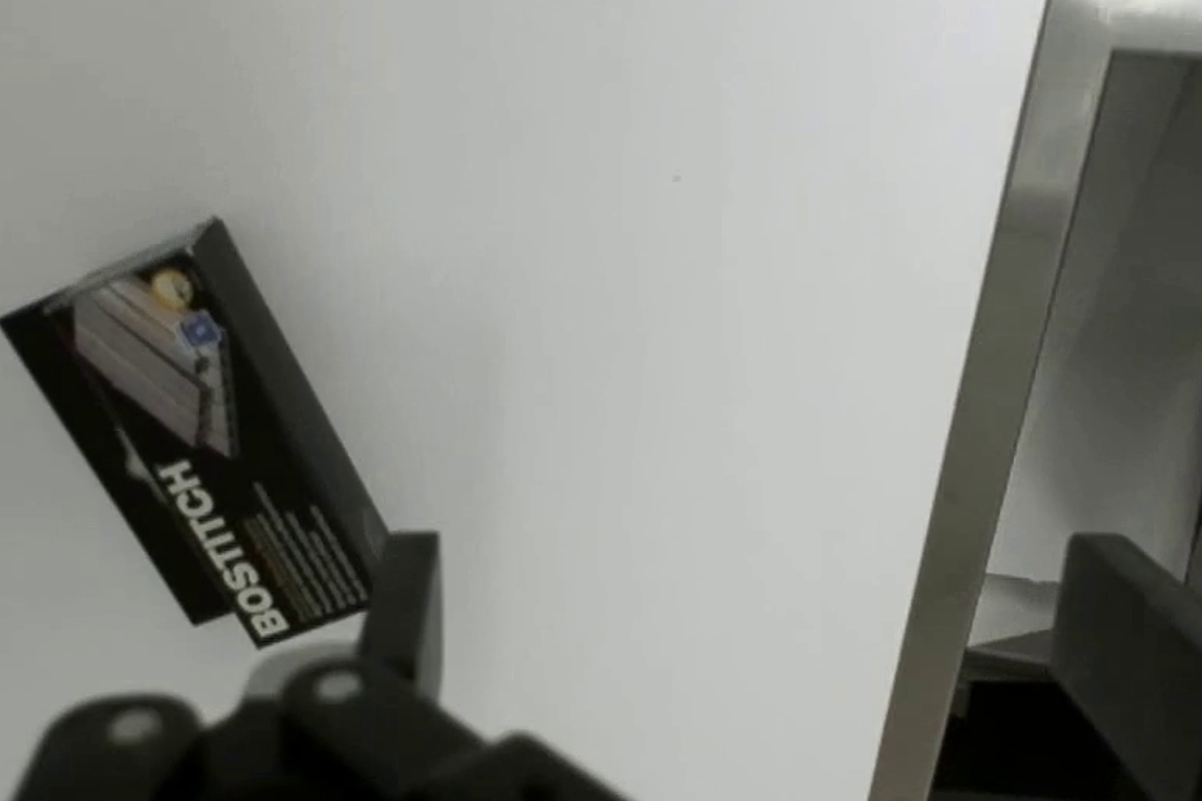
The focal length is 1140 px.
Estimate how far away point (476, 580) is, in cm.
34.7
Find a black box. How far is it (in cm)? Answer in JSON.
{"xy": [153, 347], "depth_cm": 28.5}
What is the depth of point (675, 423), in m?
0.320
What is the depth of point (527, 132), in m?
0.286
